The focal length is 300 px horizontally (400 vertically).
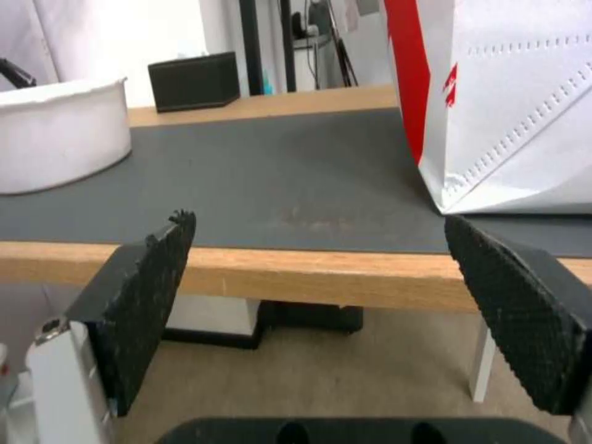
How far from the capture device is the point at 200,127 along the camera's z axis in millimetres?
622

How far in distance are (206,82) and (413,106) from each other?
25.12 inches

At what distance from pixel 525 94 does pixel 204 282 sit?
0.917 ft

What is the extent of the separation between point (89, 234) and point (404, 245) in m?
0.323

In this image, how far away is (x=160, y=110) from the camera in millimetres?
816

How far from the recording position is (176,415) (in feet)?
3.519

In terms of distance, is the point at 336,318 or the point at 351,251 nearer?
the point at 351,251

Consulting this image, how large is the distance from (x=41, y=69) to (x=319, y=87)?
153.9 cm

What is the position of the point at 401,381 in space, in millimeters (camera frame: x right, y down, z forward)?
(369, 420, 1051)

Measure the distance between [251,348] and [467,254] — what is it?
4.024ft

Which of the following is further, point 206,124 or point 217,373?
point 217,373

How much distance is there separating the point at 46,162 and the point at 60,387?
45.8 centimetres

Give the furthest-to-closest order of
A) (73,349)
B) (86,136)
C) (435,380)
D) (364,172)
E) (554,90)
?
(435,380)
(86,136)
(364,172)
(554,90)
(73,349)

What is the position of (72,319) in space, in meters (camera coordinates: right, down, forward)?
(-0.054, 0.018, 0.072)

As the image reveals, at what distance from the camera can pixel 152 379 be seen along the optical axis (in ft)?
3.981

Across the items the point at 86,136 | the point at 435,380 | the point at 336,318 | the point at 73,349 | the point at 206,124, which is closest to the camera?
the point at 73,349

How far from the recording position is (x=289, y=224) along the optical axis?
11.43 inches

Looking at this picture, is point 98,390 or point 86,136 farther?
point 86,136

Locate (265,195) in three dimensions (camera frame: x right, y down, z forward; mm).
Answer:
(-35, -22, 341)

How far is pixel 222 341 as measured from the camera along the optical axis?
1.268 metres

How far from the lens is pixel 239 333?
49.83 inches

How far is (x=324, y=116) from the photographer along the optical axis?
0.571 meters

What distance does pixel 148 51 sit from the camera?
0.905 meters
